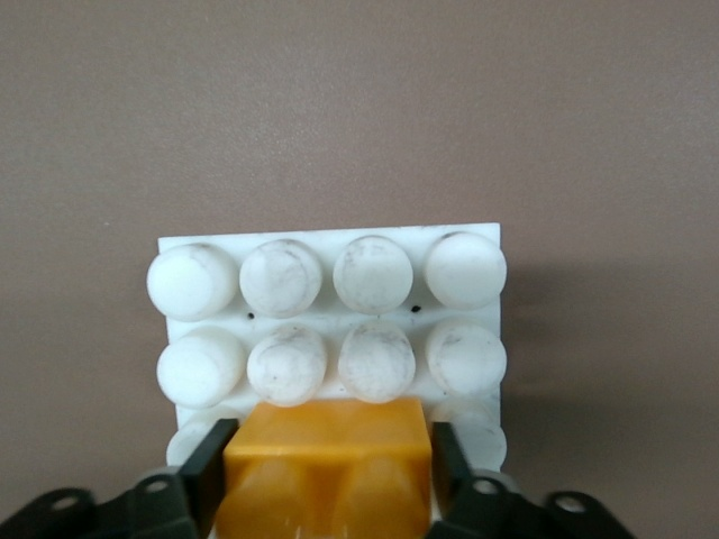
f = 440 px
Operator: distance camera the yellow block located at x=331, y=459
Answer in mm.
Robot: I'd say 124 mm.
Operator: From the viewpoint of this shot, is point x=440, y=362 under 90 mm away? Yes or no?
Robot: No
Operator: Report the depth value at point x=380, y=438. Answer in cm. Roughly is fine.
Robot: Around 13 cm.
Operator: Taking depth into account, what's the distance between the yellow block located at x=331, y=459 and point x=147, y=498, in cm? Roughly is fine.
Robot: Somewhere around 5 cm.
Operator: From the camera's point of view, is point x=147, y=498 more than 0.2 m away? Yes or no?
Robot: No
